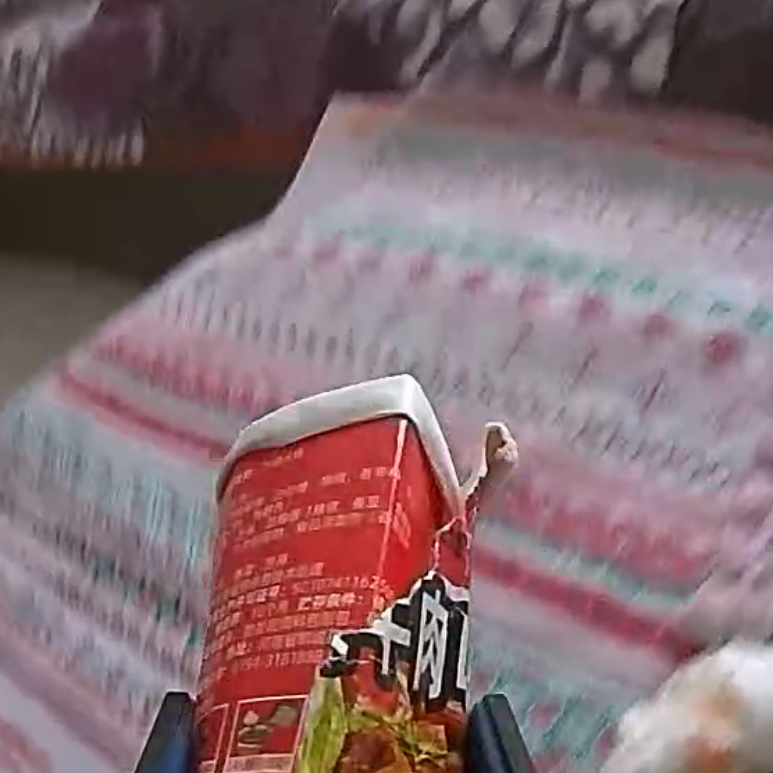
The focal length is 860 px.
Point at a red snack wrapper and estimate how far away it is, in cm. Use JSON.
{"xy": [328, 716], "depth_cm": 9.8}
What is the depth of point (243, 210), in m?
0.773
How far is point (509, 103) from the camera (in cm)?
50.8
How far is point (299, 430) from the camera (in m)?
0.129
